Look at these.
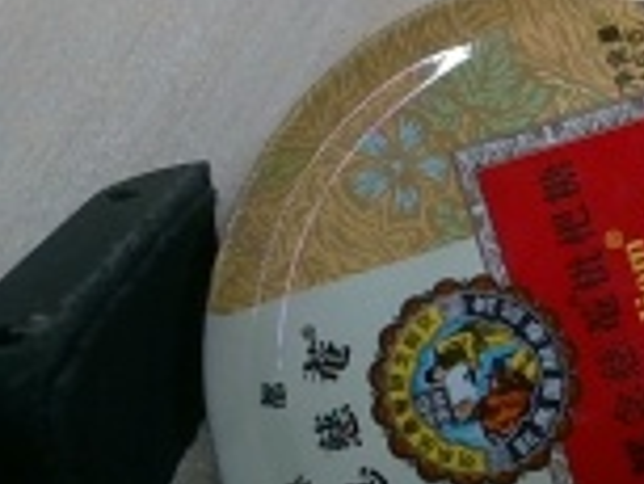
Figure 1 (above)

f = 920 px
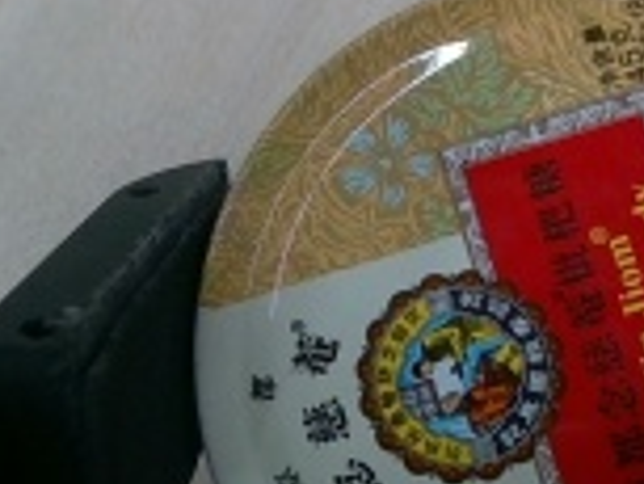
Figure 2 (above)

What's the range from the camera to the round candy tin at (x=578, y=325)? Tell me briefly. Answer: Estimated at 3 inches.
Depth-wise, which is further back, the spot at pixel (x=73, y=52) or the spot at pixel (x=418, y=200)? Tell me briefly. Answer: That's the spot at pixel (x=73, y=52).
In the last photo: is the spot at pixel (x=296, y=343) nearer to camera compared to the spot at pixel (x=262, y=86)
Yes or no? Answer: yes
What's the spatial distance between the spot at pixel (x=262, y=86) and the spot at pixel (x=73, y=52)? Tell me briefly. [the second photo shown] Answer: It comes to 1 inch.
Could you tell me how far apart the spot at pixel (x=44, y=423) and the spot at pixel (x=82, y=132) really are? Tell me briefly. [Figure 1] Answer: That's roughly 2 inches.
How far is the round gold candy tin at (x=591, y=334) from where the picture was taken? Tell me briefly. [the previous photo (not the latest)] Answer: I'd say 3 inches.
